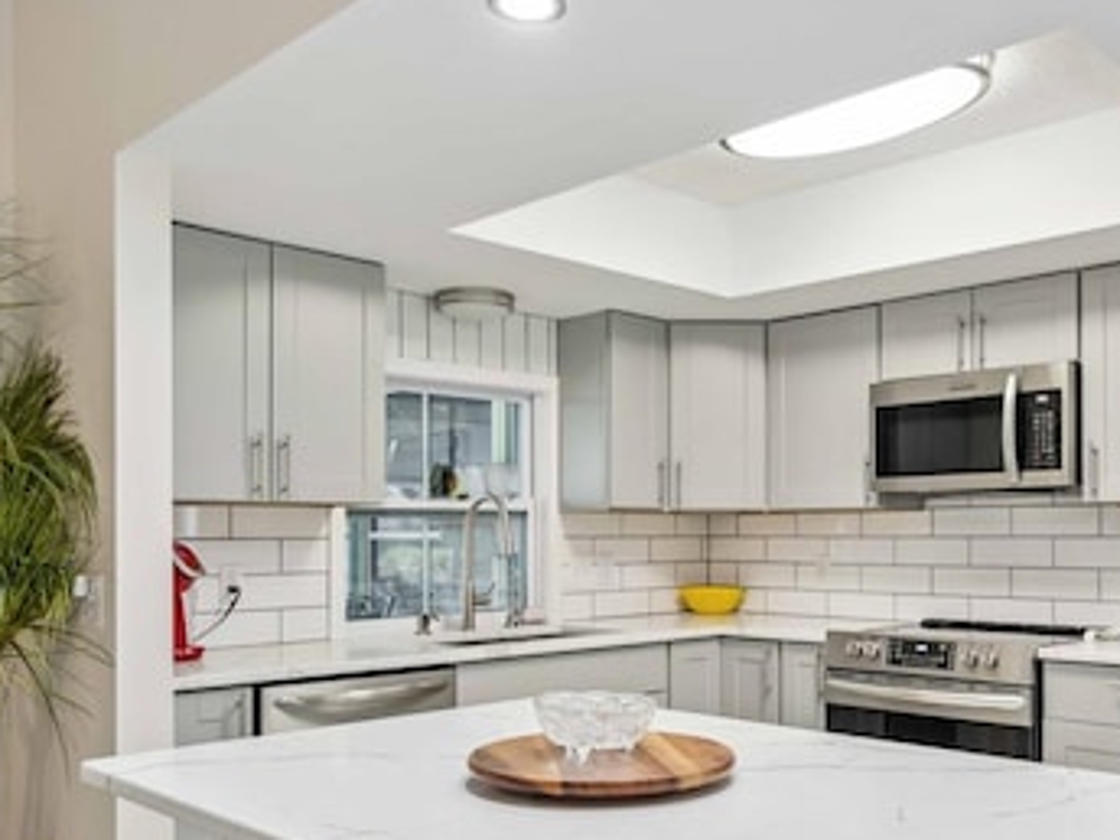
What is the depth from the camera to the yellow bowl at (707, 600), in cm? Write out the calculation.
Opposite edges: (677, 598), (745, 598)
Physical size across the view ≈ 30.3 cm
Size in the image = 745 - 677 = 68 px
Focal length ≈ 1150 px
Depth = focal length × physical size / size in the image = 1150 × 30.3 / 68 = 512.4 cm
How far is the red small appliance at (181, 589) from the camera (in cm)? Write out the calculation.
Opposite edges: (188, 544), (189, 662)
Physical size across the view ≈ 35.2 cm
Size in the image = √((189 - 188)² + (662 - 544)²) = 118 px
Depth = focal length × physical size / size in the image = 1150 × 35.2 / 118 = 343.1 cm
